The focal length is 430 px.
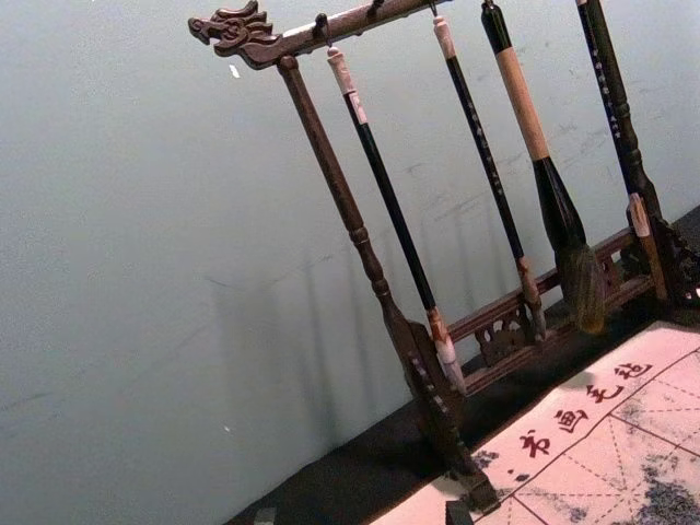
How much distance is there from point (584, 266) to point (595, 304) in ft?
0.07

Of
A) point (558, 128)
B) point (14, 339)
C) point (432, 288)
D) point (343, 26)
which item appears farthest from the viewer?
point (558, 128)

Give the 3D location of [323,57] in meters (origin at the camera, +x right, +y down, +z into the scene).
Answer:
(-0.022, -0.151, 0.326)

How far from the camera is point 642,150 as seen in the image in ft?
1.58

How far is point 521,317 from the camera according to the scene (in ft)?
0.89

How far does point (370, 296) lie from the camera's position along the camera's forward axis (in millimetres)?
357

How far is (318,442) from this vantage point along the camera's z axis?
0.35 meters

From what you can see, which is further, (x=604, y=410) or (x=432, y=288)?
(x=432, y=288)

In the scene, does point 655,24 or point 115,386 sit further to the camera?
point 655,24

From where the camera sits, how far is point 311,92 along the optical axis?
1.074 feet

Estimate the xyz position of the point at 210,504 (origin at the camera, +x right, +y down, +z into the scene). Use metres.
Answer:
(-0.108, 0.191, 0.328)

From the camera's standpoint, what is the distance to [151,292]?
0.30 meters

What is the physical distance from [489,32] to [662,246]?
0.596 ft

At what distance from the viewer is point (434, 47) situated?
14.47 inches

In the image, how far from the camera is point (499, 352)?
0.27 metres

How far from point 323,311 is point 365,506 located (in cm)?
14.2

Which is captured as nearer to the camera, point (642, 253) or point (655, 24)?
point (642, 253)

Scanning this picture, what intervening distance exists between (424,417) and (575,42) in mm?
417

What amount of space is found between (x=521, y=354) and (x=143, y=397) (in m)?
0.26

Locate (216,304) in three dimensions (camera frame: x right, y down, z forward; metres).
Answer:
(-0.100, 0.036, 0.318)

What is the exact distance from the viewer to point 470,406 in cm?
27.7

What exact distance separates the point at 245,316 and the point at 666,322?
11.25 inches

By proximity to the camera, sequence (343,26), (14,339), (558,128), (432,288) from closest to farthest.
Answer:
(343,26), (14,339), (432,288), (558,128)
